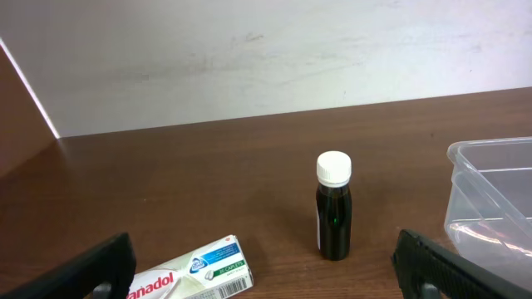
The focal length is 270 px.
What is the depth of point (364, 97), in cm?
60.8
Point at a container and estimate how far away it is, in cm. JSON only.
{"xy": [485, 247], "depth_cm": 26.4}
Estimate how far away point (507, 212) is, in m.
0.202
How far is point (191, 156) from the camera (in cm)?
50.8
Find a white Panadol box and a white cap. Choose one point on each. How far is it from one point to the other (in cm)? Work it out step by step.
White Panadol box: pixel (208, 274), depth ~ 25.0 cm
White cap: pixel (333, 167), depth ~ 23.4 cm
Offset in the image plane ~ 15.1 cm
Depth offset = 25.0 - 23.4 = 1.6 cm
Total distance = sqrt(offset in the image plane**2 + depth offset**2) = sqrt(15.1**2 + 1.6**2) = 15.2 cm
